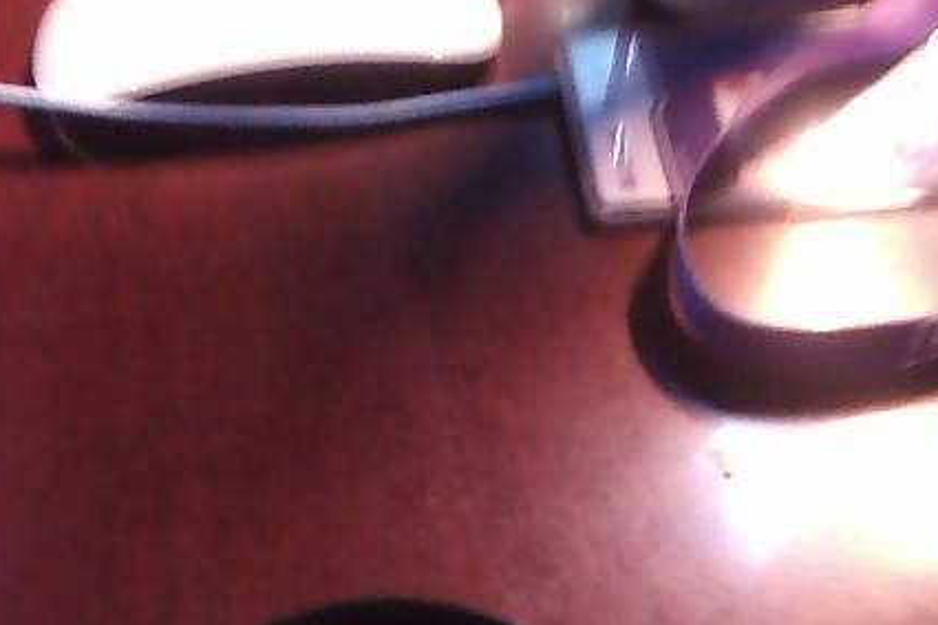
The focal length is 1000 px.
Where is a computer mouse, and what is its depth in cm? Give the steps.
Pixel: (268, 7)
Edges: (46, 10), (499, 5)
Apparent size = √((499 − 46)² + (10 − 5)²) = 453 px
True size ≈ 11.4 cm
Depth = focal length × true size ÷ apparent size = 1000 × 11.4 ÷ 453 = 25.2 cm
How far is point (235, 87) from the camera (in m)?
0.232
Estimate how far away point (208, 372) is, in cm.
19.1
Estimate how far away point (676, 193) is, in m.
0.217
